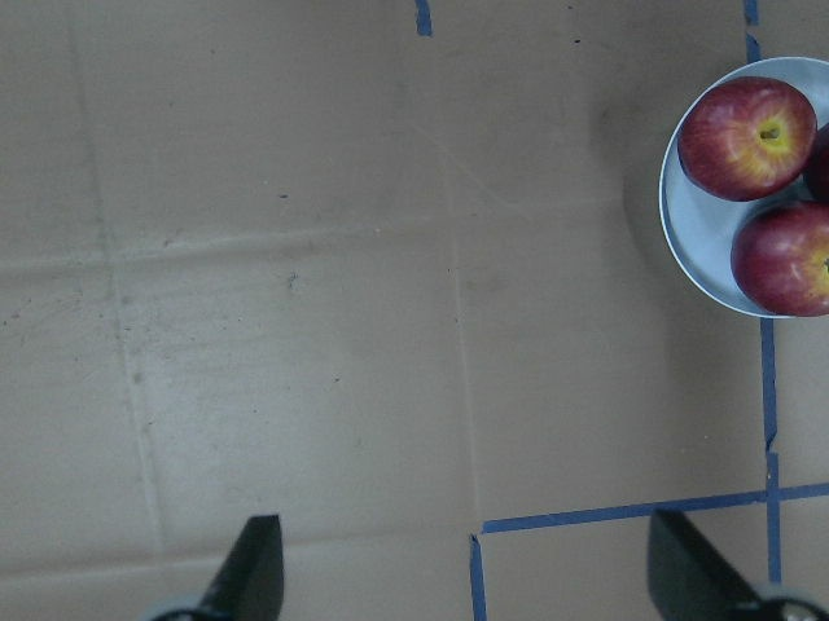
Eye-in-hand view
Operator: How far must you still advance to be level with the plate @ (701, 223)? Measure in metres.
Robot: 0.288 metres
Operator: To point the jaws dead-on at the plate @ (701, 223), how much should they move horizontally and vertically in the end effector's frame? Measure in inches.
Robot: Right: 7.7 inches, up: 3.8 inches
